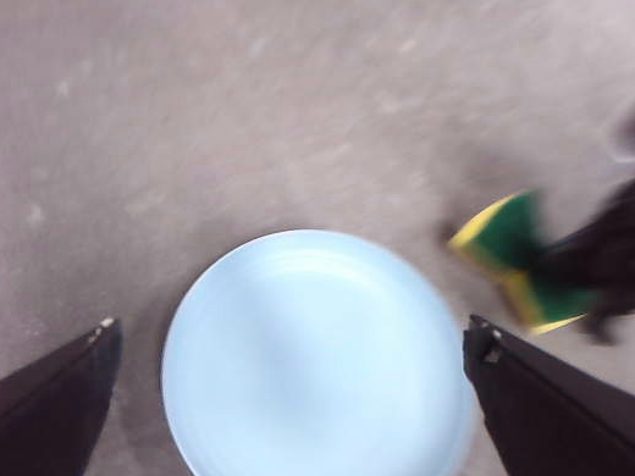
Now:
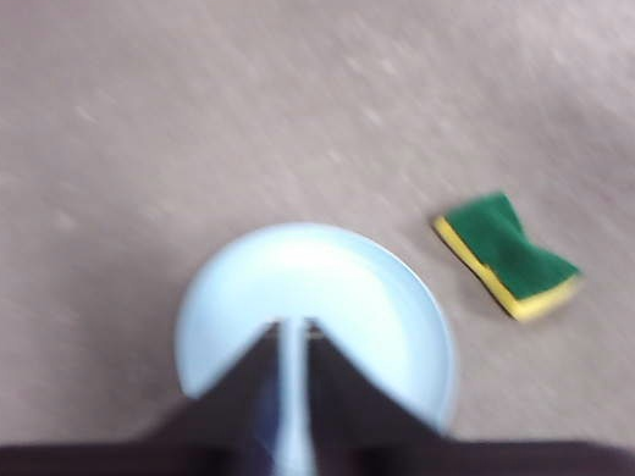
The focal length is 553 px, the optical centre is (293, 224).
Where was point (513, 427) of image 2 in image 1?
hidden
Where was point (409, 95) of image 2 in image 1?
[428, 83]
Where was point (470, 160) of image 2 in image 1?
[493, 160]
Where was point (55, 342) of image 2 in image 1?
[20, 358]
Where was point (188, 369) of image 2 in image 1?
[173, 397]
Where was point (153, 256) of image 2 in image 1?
[137, 259]
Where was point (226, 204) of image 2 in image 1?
[222, 200]
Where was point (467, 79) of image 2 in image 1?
[491, 68]
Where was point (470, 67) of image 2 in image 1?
[495, 54]
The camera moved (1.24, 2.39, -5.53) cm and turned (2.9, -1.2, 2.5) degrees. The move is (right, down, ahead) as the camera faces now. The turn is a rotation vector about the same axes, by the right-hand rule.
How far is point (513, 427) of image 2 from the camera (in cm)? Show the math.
Match in image 1: hidden, so can't triangulate
Depth: about 41.1 cm
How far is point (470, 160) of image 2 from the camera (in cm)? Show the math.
Match in image 1: (493, 160)
Lens distortion: small
Without the rotation = (493, 160) rotated by (-2.9, 1.2, -2.5) degrees = (503, 179)
Disparity in x = 503 - 470 = 33 px
Pixels from centre = 503 - 293 = 210 px
Depth = (focal length * move right - pixels from centre * move ahead) / disparity = (553 * 1.24 - 210 * (-5.53)) / 33 = (685.72 - (-1161.3)) / 33 = 1847.02 / 33 = 56.0 cm
